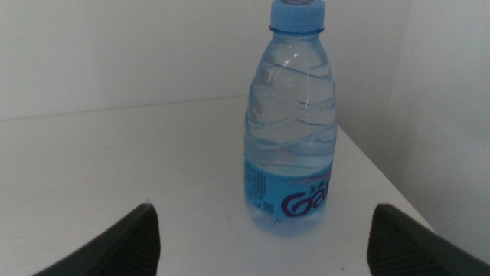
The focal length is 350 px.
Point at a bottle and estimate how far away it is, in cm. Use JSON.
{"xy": [292, 131], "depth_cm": 21.9}
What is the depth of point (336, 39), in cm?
47.3
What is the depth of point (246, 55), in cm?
45.5
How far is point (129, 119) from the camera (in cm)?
41.5
